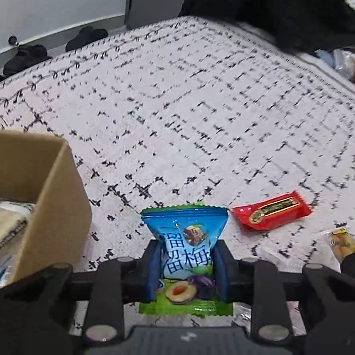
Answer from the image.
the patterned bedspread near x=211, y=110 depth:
0.34 metres.
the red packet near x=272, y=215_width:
0.03 metres.
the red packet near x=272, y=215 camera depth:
0.24 metres.
